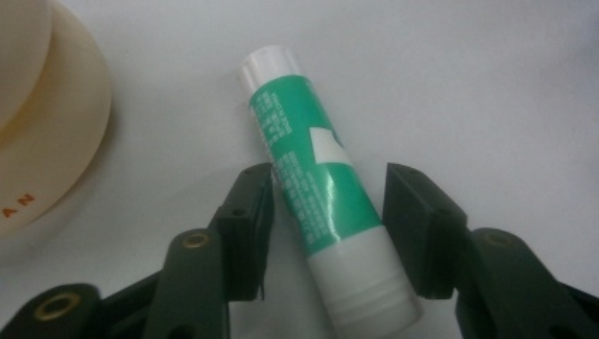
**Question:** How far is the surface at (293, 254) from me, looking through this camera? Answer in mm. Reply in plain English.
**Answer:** From the viewpoint of this photo, the surface at (293, 254) is 106 mm away.

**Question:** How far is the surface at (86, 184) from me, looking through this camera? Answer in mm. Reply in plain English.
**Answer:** From the viewpoint of this photo, the surface at (86, 184) is 110 mm away.

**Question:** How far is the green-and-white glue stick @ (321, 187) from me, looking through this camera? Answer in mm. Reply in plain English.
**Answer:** From the viewpoint of this photo, the green-and-white glue stick @ (321, 187) is 89 mm away.

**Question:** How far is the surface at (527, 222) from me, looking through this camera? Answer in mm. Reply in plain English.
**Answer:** From the viewpoint of this photo, the surface at (527, 222) is 116 mm away.

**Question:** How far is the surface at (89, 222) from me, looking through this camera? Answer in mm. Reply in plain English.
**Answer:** From the viewpoint of this photo, the surface at (89, 222) is 105 mm away.

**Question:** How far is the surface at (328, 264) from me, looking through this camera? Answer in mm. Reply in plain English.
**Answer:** From the viewpoint of this photo, the surface at (328, 264) is 86 mm away.

